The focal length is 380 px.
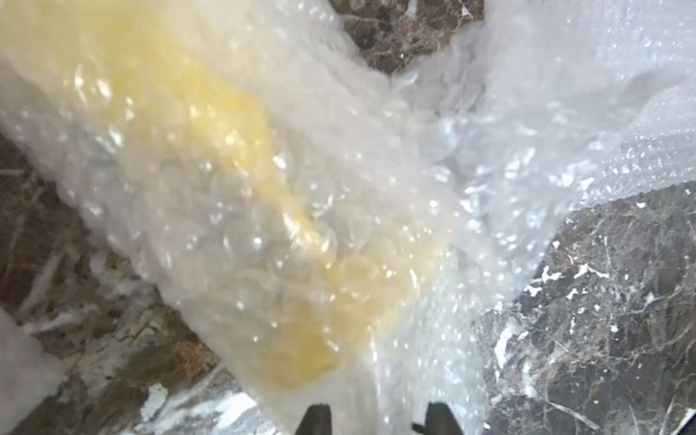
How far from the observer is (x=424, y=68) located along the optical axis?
0.650 ft

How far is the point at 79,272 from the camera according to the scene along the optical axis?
0.479ft

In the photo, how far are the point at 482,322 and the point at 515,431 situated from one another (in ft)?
0.193

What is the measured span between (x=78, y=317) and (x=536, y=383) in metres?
0.218

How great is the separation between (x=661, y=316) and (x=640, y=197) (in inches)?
3.07

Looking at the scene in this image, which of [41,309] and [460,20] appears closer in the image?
[41,309]

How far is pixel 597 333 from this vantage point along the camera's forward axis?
22.9 cm

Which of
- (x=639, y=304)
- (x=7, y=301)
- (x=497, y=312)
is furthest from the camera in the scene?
(x=639, y=304)

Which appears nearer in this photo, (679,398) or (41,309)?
(41,309)

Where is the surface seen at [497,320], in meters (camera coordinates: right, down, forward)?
(0.081, 0.052, 0.205)

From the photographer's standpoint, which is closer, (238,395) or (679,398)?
(238,395)

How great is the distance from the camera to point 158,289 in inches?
6.02

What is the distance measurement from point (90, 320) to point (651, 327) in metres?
0.313

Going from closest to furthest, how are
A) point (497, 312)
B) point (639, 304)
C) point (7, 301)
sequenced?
point (7, 301) < point (497, 312) < point (639, 304)

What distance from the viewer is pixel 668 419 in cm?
24.5

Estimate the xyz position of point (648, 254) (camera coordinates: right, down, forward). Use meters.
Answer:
(0.207, 0.024, 0.249)

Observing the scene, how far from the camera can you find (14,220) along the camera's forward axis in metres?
0.141

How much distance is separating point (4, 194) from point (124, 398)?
0.078m

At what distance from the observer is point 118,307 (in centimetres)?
14.9

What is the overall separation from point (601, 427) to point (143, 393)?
0.814ft

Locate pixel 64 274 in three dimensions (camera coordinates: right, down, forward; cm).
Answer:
(-10.0, 1.9, 14.5)

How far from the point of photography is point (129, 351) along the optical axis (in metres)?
0.150

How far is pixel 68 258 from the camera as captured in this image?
5.72 inches
